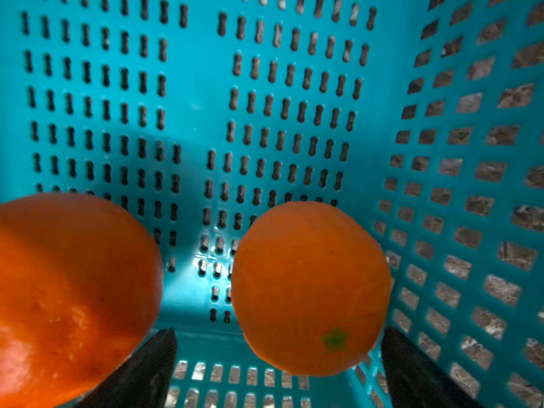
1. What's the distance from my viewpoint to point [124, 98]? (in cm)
12.5cm.
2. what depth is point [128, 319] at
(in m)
0.098m.
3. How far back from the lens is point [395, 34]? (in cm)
12.2cm.
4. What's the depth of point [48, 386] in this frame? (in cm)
8.3cm.
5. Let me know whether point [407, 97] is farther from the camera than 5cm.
Yes.
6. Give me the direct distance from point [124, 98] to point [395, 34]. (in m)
0.147m.
